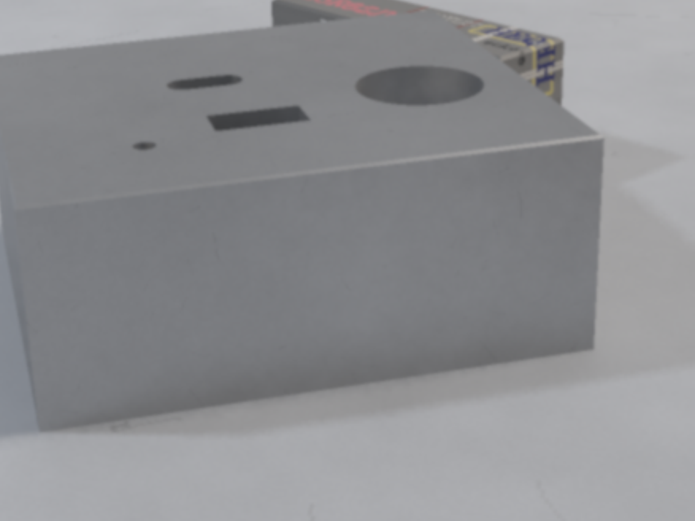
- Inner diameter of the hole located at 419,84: 2.5 centimeters
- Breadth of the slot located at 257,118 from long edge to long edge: 0.9 centimeters
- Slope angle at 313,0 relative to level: 2 deg
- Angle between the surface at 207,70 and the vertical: 88 deg
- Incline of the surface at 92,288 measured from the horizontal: 90 deg
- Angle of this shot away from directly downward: 66 deg
